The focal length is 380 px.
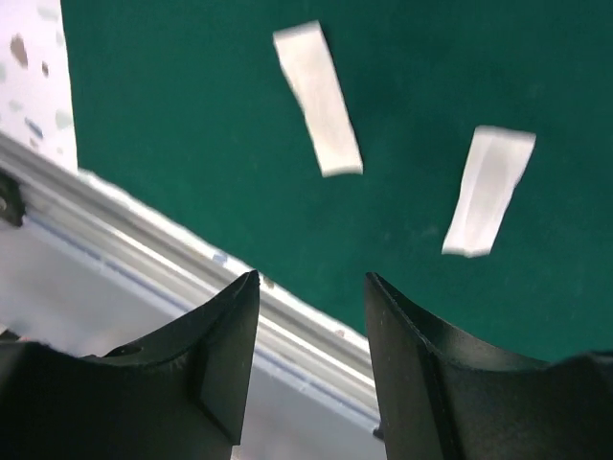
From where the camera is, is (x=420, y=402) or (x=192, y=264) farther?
(x=192, y=264)

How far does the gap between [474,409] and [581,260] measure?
17.0 centimetres

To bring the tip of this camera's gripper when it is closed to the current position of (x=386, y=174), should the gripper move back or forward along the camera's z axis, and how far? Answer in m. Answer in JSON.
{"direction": "forward", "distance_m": 0.041}

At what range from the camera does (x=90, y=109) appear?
238mm

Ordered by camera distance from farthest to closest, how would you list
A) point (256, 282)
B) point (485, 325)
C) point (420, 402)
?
point (485, 325) > point (256, 282) > point (420, 402)

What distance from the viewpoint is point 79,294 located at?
0.449 meters

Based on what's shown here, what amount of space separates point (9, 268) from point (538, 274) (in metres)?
0.585

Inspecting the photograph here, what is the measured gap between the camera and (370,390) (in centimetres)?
34.9

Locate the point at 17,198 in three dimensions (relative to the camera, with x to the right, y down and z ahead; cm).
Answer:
(-27.4, -3.4, 34.4)

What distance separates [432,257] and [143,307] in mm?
321

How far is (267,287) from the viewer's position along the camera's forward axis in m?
0.299

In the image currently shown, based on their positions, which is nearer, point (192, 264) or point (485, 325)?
point (485, 325)

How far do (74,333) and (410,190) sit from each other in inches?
22.22

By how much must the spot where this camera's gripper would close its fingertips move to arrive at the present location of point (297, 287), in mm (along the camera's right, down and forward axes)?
(-11, 19, 127)

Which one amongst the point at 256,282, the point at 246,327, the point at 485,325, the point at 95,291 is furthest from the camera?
the point at 95,291

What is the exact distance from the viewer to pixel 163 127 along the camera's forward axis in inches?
8.84

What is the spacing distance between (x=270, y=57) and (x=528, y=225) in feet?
0.476

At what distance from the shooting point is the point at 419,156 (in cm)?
17.7

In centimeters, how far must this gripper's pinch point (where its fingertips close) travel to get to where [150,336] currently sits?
7.4

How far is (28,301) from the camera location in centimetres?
53.6

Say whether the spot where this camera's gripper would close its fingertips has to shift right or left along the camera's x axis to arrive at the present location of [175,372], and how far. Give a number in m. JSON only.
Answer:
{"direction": "left", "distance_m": 0.022}

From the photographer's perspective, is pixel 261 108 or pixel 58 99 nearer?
pixel 261 108

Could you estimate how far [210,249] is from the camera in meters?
0.291

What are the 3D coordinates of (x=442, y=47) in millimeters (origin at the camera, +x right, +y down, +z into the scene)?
(49, -73, 144)

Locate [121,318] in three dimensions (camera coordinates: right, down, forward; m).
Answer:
(-0.231, 0.099, 0.448)

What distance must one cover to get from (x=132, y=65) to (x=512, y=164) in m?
0.200

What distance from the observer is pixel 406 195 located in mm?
194
